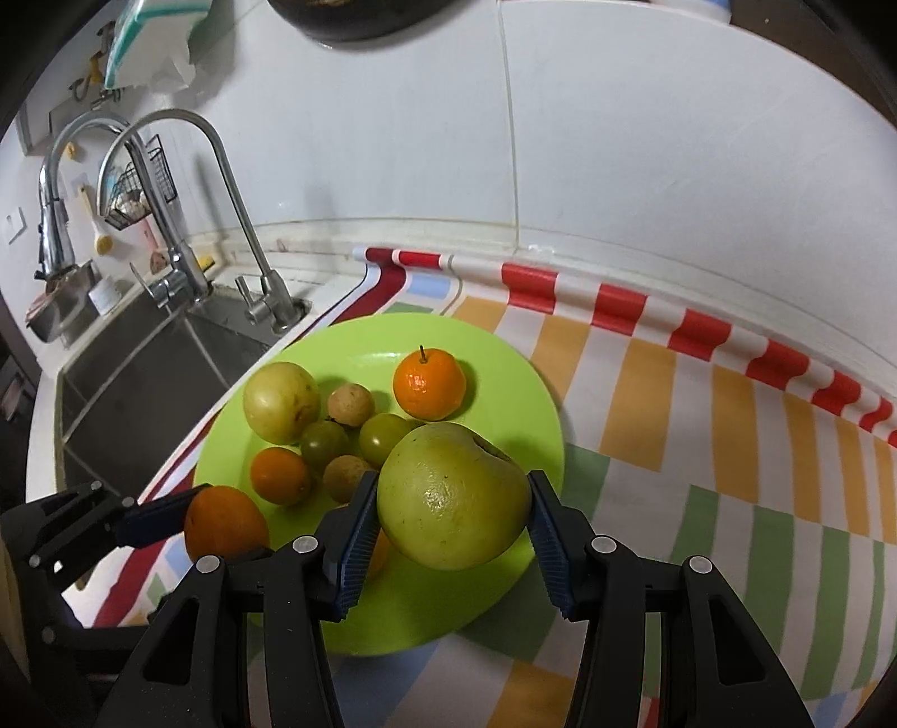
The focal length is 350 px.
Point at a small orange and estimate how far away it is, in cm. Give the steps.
Position in the image: (428, 380)
Edges: (408, 356), (450, 414)
Size in pixels = sqrt((450 - 408)**2 + (414 - 356)**2) = 72 px
Actual size ~ 3.9 cm
Depth = focal length * actual size / size in pixels = 350 * 3.9 / 72 = 19.0 cm
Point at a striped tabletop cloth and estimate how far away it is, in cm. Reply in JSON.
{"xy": [715, 441], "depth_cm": 16.7}
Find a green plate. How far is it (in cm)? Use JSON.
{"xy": [406, 607], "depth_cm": 12.1}
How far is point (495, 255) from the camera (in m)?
0.26
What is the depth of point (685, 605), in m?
0.05
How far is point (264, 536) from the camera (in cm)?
11.4
